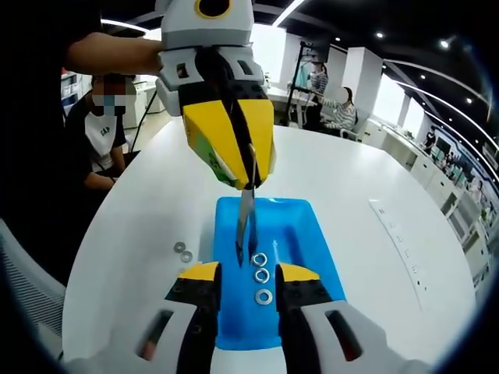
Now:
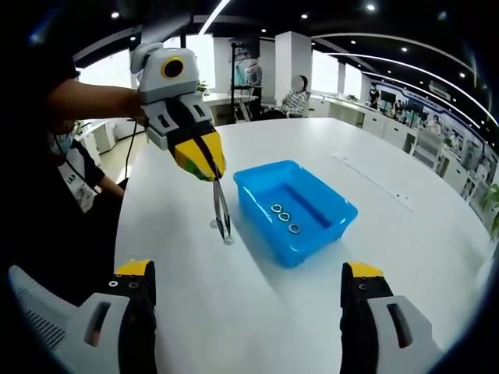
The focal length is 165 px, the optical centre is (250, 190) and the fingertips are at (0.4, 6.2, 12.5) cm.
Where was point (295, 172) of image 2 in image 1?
[304, 218]
